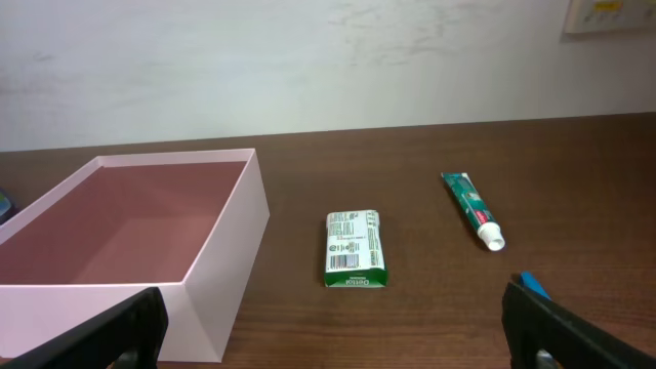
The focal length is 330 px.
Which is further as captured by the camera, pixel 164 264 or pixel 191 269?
pixel 164 264

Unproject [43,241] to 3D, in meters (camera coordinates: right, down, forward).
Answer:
(-0.271, 0.056, 0.317)

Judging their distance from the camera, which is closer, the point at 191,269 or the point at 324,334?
the point at 191,269

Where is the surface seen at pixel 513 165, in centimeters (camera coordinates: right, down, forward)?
(26.3, -2.5, 46.2)

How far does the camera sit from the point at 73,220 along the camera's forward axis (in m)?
0.351

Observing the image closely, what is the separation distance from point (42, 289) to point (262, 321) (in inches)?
6.16

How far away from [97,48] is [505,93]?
2.323 feet

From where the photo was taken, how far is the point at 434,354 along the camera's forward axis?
24.8 cm

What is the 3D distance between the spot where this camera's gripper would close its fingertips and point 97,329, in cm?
5.4

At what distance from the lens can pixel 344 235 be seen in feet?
1.079

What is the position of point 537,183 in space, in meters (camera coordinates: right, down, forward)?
(0.271, 0.001, 0.421)

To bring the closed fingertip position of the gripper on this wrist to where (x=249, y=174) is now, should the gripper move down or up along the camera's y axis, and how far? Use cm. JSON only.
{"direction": "up", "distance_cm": 4.4}

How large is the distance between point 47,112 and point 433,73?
2.388 ft

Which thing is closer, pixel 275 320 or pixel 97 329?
pixel 97 329

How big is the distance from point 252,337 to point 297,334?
37 mm

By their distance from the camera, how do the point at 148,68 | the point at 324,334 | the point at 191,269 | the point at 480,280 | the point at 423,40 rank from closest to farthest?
1. the point at 191,269
2. the point at 324,334
3. the point at 480,280
4. the point at 423,40
5. the point at 148,68

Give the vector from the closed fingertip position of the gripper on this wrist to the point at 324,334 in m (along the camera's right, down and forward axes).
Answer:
(0.000, 0.088, 0.175)

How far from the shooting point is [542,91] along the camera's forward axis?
0.561 metres

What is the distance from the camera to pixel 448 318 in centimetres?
27.2

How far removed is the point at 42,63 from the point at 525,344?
0.793 meters

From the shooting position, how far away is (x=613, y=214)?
0.361m

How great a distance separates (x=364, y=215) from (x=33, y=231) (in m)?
0.317

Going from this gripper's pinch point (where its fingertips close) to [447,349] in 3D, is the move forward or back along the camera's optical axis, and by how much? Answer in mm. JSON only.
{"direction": "forward", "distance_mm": 156}

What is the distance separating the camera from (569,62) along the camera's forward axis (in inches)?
20.93

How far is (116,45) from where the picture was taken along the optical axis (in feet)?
1.855

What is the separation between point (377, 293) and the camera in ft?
0.985

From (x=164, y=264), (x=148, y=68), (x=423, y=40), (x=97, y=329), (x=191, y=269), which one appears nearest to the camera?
(x=97, y=329)
